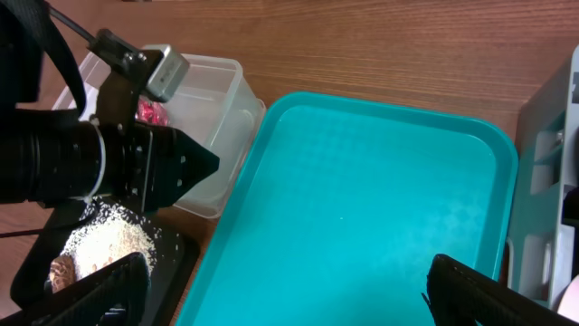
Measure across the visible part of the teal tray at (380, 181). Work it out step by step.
Actual span ~ 30.9 cm
Edges: (226, 206), (503, 248)
Apparent span = sqrt((503 - 226)**2 + (248 - 206)**2) = 280 px
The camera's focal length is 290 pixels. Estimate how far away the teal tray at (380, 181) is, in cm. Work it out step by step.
Distance = focal length * actual span / apparent span = 290 * 30.9 / 280 = 32.0 cm
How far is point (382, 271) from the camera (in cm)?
31.2
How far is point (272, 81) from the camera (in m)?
0.465
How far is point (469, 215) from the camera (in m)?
0.304
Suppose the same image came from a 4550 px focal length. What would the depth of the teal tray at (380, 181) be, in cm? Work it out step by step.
Distance = focal length * actual span / apparent span = 4550 * 30.9 / 280 = 502.1 cm
